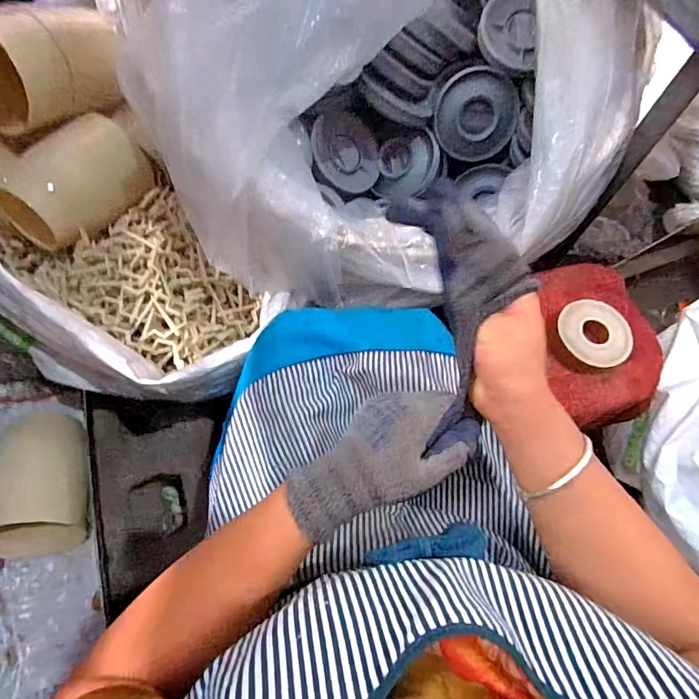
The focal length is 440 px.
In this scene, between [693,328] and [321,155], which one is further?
[321,155]

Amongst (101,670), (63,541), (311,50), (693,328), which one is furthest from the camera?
(63,541)

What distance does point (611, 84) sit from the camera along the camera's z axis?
55.1 centimetres

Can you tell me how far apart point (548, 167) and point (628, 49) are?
0.691ft

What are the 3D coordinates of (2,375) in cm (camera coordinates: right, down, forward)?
(-62.8, 4.8, 79.9)

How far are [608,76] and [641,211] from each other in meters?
0.70

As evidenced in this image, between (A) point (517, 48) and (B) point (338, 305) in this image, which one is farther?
(A) point (517, 48)

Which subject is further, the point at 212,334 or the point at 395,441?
the point at 212,334

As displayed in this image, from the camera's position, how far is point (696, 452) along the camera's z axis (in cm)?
55.7

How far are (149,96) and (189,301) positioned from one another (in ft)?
0.85

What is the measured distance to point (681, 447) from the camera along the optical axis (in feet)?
1.86

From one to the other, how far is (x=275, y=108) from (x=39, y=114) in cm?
35.7

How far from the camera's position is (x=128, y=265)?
0.65m

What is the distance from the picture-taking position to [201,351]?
24.56 inches

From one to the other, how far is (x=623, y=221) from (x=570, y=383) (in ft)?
2.45

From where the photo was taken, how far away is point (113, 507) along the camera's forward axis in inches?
29.02

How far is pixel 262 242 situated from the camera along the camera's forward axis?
57.3cm

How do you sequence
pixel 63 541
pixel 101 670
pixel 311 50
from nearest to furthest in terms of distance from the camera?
1. pixel 101 670
2. pixel 311 50
3. pixel 63 541

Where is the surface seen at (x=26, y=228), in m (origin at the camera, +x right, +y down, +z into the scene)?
(-0.482, -0.181, 0.658)

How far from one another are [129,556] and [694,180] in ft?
5.14

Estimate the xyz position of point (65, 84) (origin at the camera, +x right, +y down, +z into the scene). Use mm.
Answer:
(-390, -364, 607)

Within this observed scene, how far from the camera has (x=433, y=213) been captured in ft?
1.14

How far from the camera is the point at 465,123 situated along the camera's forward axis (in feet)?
2.46
